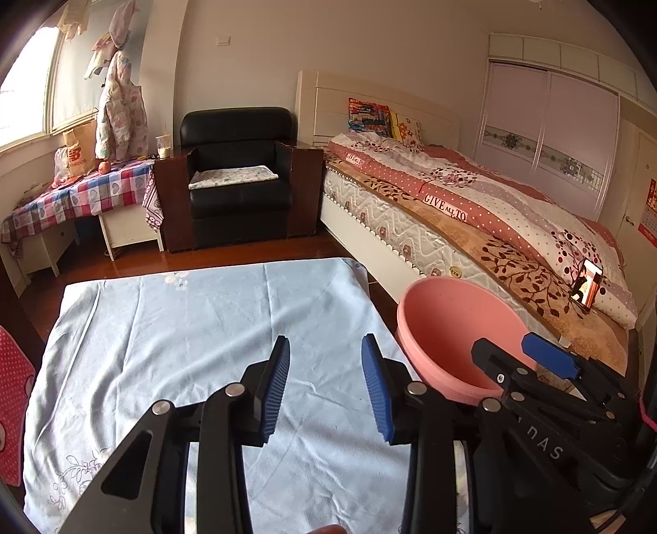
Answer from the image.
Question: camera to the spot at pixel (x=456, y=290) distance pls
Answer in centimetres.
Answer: About 39.2 cm.

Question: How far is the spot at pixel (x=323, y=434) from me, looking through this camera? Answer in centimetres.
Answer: About 20.7 cm.

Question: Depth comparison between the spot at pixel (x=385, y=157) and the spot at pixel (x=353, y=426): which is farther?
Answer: The spot at pixel (x=385, y=157).

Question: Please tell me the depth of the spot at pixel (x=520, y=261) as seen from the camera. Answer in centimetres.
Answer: About 53.0 cm.

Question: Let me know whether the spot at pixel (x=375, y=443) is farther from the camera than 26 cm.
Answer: No.

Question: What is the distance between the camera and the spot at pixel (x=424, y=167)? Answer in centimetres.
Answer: About 100.8 cm.

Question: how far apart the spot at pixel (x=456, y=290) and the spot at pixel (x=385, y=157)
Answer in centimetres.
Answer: About 94.1 cm.

